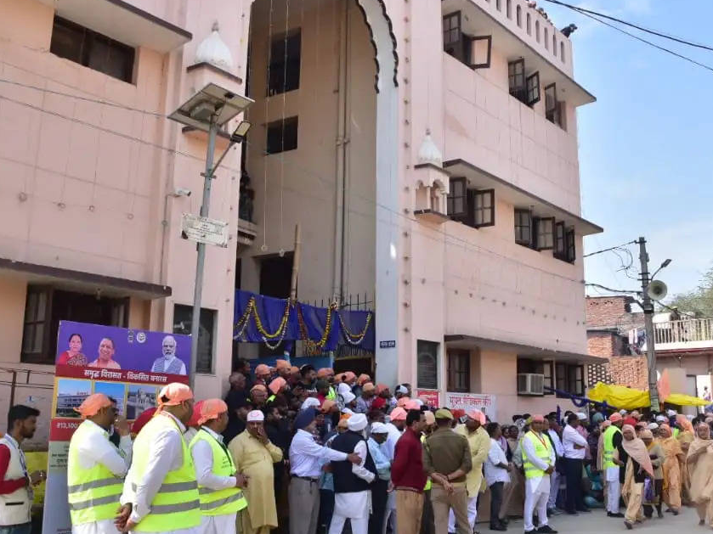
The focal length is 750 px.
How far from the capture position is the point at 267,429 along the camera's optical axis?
9.31 m

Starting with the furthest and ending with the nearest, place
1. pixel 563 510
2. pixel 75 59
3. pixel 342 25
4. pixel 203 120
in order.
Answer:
1. pixel 342 25
2. pixel 563 510
3. pixel 75 59
4. pixel 203 120

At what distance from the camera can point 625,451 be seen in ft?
40.1

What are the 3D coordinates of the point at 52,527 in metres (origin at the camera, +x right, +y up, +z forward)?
(-2.81, -2.42, 7.07)

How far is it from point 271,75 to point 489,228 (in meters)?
6.72

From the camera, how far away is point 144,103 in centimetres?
1179

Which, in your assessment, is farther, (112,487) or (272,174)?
(272,174)

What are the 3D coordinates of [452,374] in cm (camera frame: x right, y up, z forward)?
(227, -254, 1752)

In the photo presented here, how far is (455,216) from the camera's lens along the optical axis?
17.3 metres

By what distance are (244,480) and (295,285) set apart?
30.4 feet

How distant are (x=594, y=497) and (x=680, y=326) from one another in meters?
20.3

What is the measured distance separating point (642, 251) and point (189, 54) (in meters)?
15.3

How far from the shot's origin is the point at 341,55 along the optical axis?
59.0 feet

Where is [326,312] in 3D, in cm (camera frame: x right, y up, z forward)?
(-56, -88, 1433)

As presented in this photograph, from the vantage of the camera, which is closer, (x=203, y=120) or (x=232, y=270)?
(x=203, y=120)

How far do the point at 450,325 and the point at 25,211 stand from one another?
9.50 meters

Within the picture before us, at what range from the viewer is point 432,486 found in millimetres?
8543

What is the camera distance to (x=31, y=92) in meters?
10.5

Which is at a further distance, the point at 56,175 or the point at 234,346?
the point at 234,346

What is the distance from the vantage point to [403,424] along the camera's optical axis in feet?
33.3

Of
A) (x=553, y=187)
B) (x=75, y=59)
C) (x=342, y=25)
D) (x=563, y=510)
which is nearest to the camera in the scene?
(x=75, y=59)

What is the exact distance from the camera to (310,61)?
60.9 ft

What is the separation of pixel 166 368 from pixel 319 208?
9.20 meters
